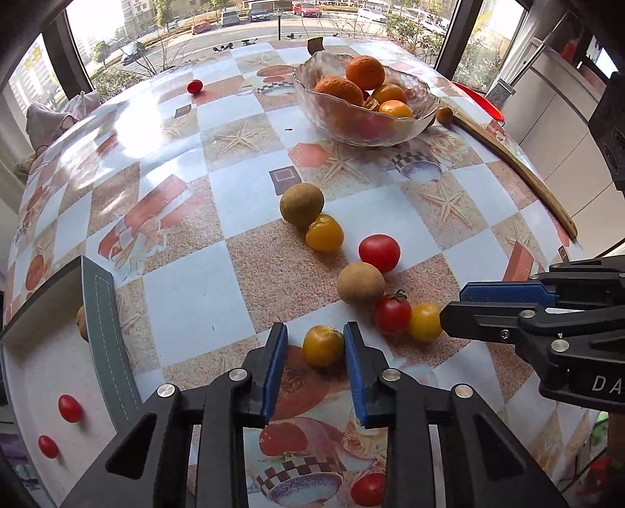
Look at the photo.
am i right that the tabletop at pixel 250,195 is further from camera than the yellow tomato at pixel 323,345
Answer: Yes.
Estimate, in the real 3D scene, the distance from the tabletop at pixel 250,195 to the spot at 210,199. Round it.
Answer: 3 cm.
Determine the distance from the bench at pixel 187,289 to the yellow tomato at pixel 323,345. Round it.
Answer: 9 cm.
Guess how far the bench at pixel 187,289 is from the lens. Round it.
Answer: 13 cm.
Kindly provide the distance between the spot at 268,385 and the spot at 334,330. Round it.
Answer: 5 cm.
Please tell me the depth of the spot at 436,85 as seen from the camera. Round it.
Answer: 25 cm.
